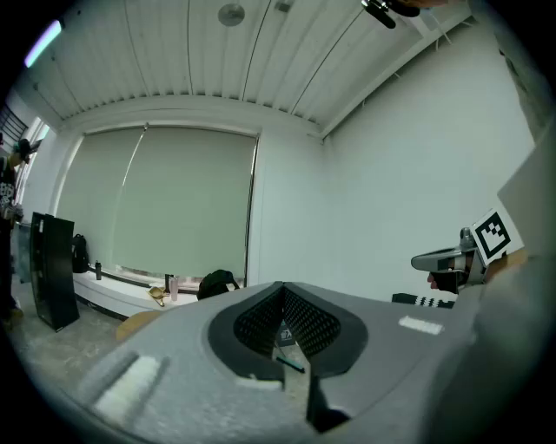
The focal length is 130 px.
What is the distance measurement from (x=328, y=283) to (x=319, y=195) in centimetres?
115.9

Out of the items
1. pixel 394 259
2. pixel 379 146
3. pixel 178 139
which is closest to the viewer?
pixel 394 259

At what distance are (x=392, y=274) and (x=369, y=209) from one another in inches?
26.62

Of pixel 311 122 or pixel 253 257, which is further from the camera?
pixel 311 122

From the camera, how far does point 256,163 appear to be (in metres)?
1.466

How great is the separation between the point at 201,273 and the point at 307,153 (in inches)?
80.39

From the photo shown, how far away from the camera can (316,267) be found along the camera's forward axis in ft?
4.975

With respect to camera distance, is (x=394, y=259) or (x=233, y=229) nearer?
(x=394, y=259)

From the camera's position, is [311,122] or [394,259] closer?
[394,259]

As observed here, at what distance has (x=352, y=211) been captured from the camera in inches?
55.59

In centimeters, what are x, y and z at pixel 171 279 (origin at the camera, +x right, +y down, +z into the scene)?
(-107.3, 59.7, 101.9)

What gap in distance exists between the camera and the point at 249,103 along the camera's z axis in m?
1.438

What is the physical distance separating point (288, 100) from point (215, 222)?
1862 mm

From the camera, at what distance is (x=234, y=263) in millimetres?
1401

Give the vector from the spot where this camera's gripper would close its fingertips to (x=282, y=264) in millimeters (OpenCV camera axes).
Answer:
(24, 428, 1270)

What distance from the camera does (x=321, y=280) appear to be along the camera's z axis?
1.511 m

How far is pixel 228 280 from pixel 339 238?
133.7cm

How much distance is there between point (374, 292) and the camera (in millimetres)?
1022

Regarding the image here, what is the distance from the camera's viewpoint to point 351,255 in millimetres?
1350

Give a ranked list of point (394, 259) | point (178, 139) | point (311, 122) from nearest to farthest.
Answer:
point (394, 259)
point (178, 139)
point (311, 122)

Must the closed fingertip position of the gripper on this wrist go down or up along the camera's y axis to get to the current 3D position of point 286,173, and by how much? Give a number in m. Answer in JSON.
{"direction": "up", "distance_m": 0.619}

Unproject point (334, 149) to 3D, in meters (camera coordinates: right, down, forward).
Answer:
(0.798, -1.039, 1.725)

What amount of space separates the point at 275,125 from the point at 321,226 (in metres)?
1.552

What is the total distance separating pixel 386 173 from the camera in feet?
3.464

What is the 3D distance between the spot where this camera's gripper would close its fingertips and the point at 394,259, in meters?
1.330

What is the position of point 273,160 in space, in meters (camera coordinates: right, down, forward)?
(-0.081, -0.725, 1.529)

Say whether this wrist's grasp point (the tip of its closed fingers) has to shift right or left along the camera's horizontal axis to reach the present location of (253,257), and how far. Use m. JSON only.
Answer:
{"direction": "left", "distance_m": 0.276}
